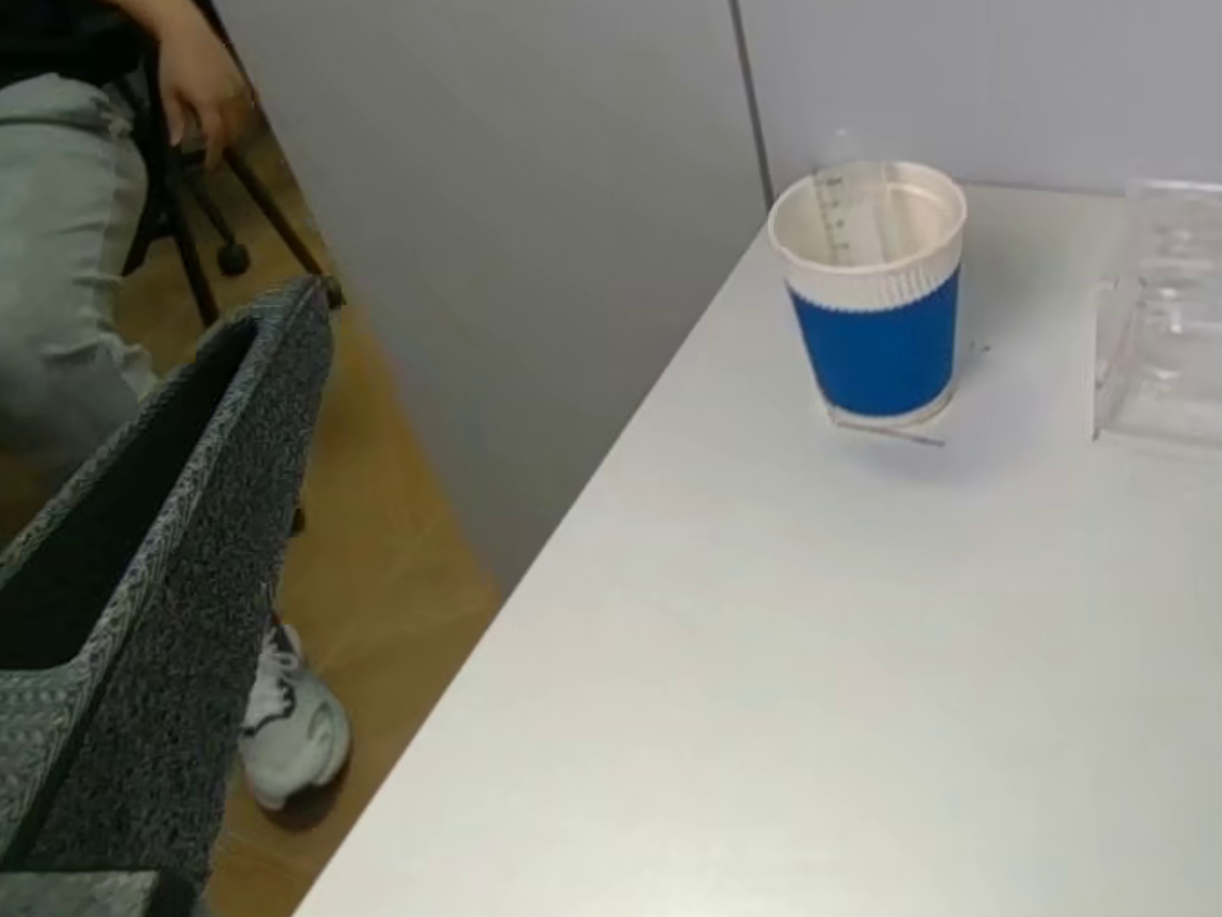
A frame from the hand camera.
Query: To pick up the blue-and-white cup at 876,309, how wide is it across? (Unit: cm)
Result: roughly 6.6 centimeters
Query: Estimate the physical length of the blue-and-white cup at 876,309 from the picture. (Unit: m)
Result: 0.111 meters or so.
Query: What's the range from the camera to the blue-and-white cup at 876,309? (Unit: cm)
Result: The camera is 46.1 centimeters from the blue-and-white cup at 876,309.
